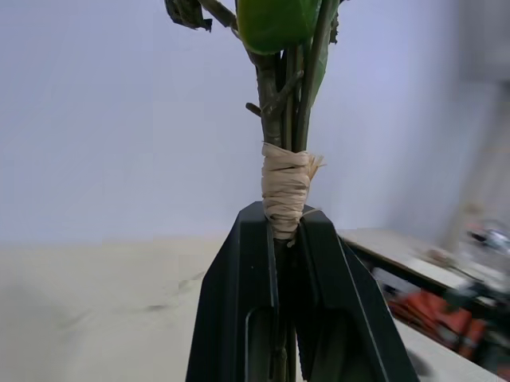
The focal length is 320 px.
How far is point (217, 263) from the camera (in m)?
0.067
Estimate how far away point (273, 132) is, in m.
0.076
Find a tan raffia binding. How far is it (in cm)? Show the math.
Pixel: (287, 187)
Edges: (261, 185), (306, 200)
Size in the image = √((306 - 261)² + (200 - 185)²) = 47 px
Real size ≈ 1.2 cm
Distance = focal length · real size / size in the image = 320 · 1.2 / 47 = 8.2 cm
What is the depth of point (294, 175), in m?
0.075
